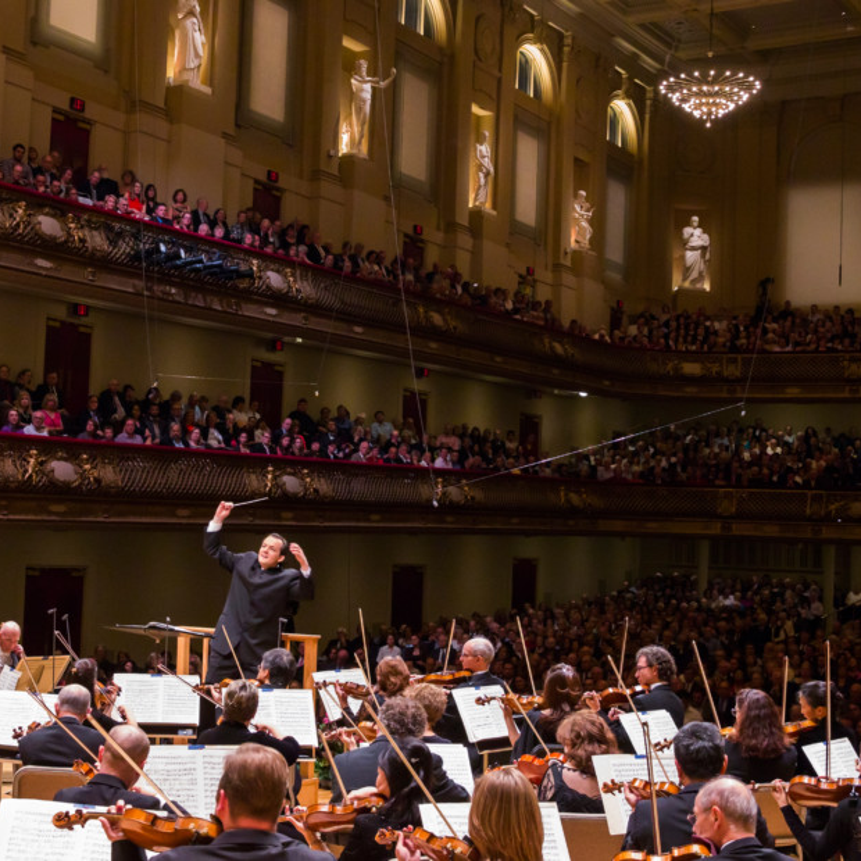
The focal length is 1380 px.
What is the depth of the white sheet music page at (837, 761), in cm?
787.9
